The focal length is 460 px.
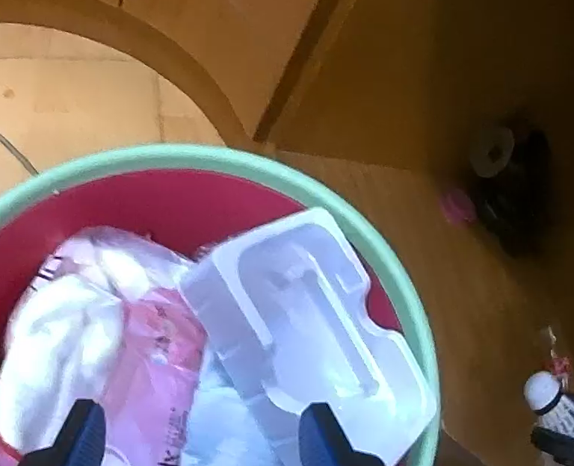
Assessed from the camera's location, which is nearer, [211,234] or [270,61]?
[211,234]

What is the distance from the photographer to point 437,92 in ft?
1.347

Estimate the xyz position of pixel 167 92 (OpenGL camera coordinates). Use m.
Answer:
(-0.162, 0.205, -0.615)

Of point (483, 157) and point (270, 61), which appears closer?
point (270, 61)

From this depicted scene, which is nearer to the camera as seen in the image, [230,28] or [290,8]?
[290,8]

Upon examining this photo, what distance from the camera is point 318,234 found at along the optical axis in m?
0.206

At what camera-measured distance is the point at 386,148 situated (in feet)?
1.546

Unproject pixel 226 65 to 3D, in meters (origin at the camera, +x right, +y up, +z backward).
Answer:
(-0.058, 0.179, -0.460)

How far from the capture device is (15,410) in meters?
0.141

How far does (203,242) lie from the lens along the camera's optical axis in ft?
0.831

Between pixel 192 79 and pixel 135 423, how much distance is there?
19.52 inches

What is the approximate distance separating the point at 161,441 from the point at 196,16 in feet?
1.451

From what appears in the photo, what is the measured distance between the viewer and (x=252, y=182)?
0.239 meters

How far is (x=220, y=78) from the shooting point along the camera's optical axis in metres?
0.478

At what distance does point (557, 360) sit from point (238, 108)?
1.539 feet

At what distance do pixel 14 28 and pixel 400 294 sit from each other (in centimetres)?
69.9

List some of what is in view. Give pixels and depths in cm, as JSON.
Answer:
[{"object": "bin", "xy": [162, 404], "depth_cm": 17.6}]

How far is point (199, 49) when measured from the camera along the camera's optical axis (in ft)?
1.592
